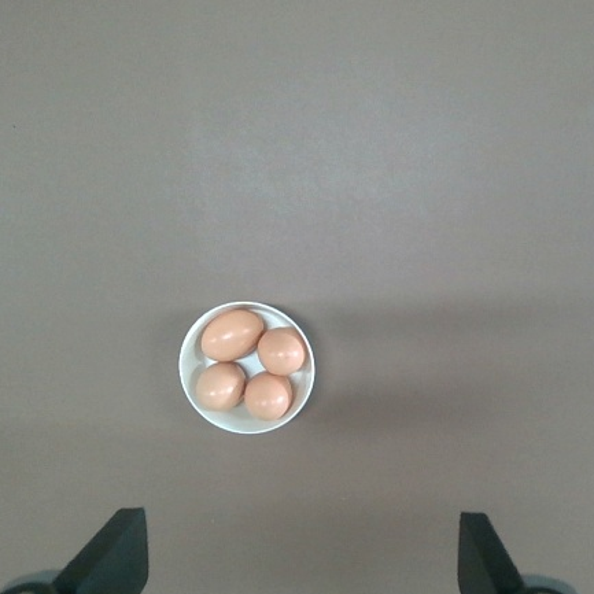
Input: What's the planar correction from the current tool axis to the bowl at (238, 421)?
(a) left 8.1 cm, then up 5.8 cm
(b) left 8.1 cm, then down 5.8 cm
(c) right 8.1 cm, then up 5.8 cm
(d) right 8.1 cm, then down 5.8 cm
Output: b
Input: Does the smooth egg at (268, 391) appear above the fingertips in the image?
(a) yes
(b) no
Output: a
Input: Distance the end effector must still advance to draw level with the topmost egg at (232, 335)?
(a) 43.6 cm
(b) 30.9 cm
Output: b
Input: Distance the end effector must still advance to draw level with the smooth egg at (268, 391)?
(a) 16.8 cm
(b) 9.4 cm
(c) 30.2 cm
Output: c
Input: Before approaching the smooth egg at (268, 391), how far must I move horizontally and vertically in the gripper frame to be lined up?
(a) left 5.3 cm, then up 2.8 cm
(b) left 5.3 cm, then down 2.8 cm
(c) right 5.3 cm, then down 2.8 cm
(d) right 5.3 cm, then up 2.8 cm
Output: b
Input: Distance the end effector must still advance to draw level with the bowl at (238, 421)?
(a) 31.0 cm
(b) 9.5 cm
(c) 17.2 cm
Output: a
